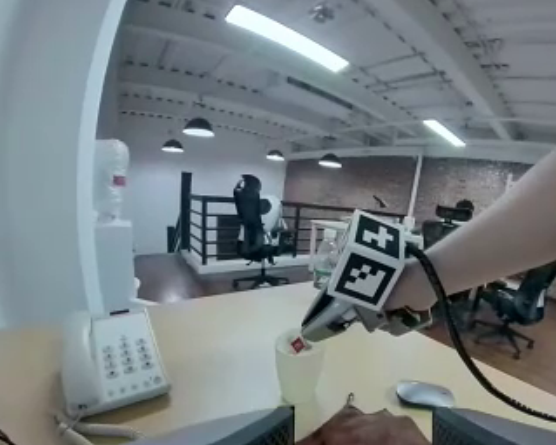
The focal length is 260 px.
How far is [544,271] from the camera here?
52.94 inches

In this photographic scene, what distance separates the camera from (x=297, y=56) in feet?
11.120

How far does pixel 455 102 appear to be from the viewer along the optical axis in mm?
3519

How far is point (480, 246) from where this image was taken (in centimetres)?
20.7

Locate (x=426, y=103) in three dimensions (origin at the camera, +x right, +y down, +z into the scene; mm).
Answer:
(2339, -2145, 3978)

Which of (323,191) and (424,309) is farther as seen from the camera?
(323,191)

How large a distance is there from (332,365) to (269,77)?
4.687m

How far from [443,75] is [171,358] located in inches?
161.47

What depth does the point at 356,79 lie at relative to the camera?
3.935m

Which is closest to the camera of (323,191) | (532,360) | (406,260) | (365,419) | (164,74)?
(406,260)

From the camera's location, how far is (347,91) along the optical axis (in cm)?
399.0

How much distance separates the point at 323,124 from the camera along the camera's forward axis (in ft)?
18.333

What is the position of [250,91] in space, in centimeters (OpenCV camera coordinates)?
(-58.8, -243.0, 503.0)

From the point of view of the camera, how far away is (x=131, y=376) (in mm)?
366

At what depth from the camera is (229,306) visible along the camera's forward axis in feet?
2.371

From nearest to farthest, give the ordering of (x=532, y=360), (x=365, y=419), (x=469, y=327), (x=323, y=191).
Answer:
(x=365, y=419) < (x=532, y=360) < (x=469, y=327) < (x=323, y=191)

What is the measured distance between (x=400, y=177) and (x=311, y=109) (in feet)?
7.102

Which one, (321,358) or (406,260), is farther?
(321,358)

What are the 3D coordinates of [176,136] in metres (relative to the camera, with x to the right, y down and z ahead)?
(-2.192, -1.854, 5.912)

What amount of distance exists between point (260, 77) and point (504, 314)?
4838 millimetres

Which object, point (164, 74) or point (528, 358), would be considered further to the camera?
point (164, 74)

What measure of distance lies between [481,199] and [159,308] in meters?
5.078

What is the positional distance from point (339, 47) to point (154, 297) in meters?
3.625
